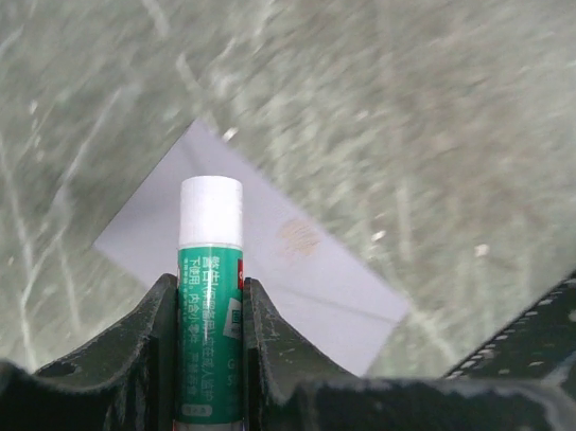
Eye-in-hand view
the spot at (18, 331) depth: 10.2 inches.
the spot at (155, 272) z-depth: 11.6 inches.
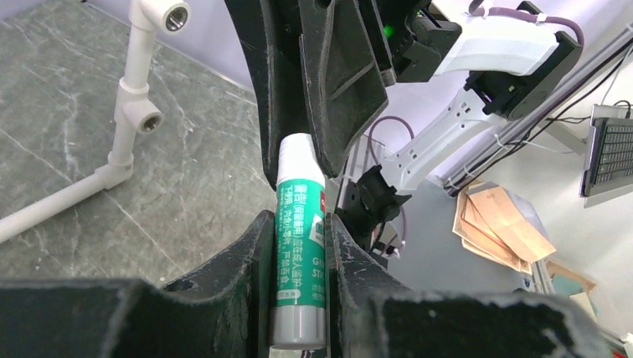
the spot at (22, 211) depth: 17.7 inches.
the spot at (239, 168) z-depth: 27.0 inches.
